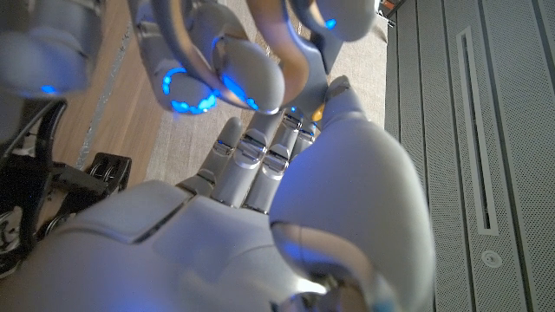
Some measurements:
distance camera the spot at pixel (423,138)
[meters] Roughly 1.393 m.
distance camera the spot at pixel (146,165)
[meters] Roughly 0.531 m.
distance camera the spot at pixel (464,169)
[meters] Roughly 1.131 m.
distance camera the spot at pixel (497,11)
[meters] Roughly 1.164 m.
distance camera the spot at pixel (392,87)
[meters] Roughly 1.745 m.
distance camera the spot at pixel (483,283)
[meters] Roughly 0.974 m.
